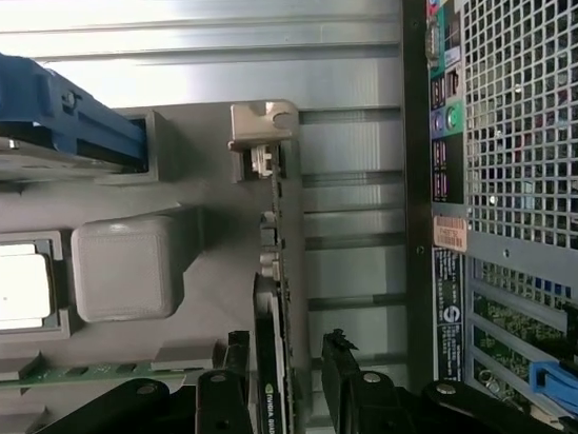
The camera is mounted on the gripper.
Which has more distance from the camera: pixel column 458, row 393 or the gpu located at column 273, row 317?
gpu located at column 273, row 317
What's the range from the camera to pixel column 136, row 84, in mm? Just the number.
252
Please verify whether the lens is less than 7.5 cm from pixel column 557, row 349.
No.
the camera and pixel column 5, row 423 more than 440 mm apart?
No.
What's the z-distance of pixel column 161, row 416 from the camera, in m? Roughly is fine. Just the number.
0.09
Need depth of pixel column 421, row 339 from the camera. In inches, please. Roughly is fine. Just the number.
10
